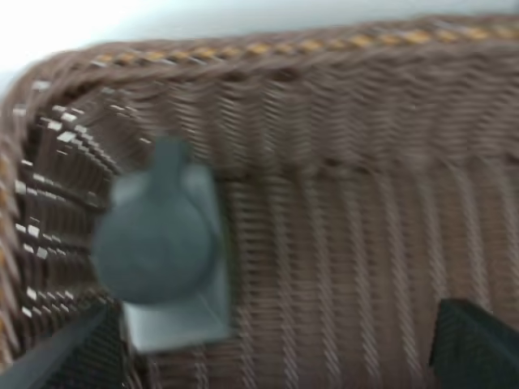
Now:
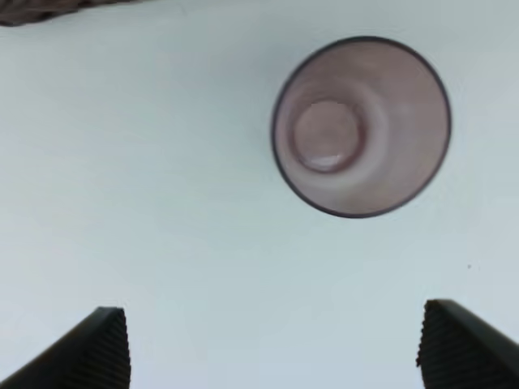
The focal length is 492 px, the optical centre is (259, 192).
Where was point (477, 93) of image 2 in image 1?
out of view
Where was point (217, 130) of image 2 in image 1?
out of view
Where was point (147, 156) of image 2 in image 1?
out of view
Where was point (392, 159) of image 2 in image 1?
out of view
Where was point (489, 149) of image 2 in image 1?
out of view
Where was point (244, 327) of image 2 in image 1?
out of view
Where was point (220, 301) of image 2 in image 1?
out of view
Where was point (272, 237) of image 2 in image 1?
out of view
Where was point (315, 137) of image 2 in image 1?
out of view
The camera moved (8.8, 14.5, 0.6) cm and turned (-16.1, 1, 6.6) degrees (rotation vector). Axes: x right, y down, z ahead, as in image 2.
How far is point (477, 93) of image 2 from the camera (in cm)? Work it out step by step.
Same point in image 1: out of view, so can't triangulate
Estimated depth ≈ 28.0 cm
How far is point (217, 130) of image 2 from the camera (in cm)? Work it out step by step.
Same point in image 1: out of view, so can't triangulate
Estimated depth ≈ 28.5 cm
